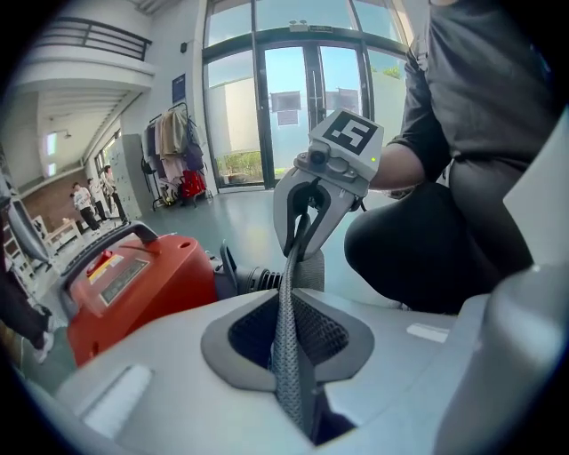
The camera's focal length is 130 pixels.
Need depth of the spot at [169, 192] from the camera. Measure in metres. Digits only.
1.41
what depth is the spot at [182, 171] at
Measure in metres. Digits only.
1.42
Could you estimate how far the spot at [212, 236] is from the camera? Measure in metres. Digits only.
0.98
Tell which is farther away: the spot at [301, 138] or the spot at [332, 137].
spot at [301, 138]
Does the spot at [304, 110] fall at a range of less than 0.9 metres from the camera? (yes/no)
no
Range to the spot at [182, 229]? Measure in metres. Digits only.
1.09
